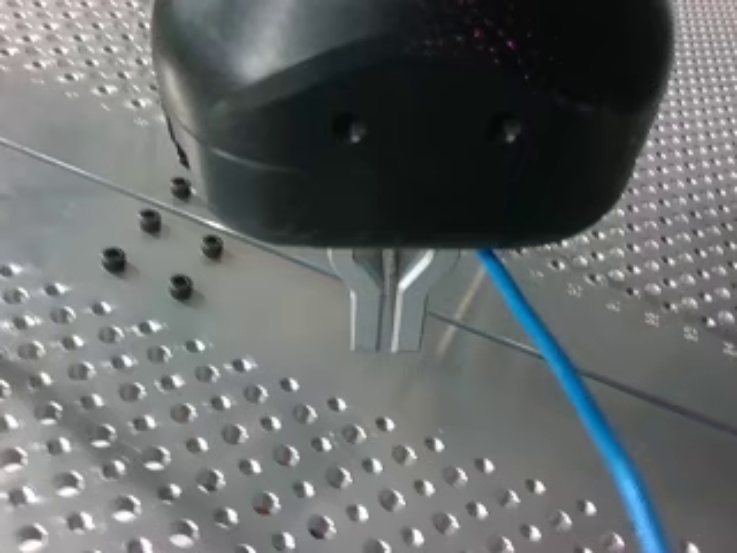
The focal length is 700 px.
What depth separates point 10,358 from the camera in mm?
246

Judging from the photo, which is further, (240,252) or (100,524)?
(240,252)

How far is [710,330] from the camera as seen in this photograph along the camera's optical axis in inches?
14.30

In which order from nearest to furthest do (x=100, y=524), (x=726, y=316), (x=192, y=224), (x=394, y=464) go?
1. (x=100, y=524)
2. (x=394, y=464)
3. (x=192, y=224)
4. (x=726, y=316)

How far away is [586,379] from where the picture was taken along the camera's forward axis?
1.034ft

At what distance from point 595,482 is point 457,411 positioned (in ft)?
0.192

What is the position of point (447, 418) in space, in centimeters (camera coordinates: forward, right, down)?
(27.9, 3.1, 5.6)

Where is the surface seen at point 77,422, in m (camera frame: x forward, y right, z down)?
(0.235, -0.100, 0.050)

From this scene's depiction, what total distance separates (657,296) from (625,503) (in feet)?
0.451

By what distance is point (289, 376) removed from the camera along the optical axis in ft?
0.895

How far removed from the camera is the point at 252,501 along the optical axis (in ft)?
0.763

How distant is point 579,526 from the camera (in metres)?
0.259

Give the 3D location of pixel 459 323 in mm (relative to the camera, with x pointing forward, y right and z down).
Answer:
(321, 41, 22)

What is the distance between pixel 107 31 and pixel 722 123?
0.449 meters

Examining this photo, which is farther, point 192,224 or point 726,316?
point 726,316

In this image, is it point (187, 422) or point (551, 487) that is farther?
point (551, 487)

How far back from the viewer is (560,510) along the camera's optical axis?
0.262m

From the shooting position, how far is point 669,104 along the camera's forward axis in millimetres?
556

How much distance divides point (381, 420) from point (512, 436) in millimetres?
54

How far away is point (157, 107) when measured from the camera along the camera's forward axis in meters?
0.383

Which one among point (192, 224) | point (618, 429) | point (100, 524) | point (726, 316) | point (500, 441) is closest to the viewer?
point (100, 524)

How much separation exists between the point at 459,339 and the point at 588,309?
0.078m

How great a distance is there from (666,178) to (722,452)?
219 millimetres
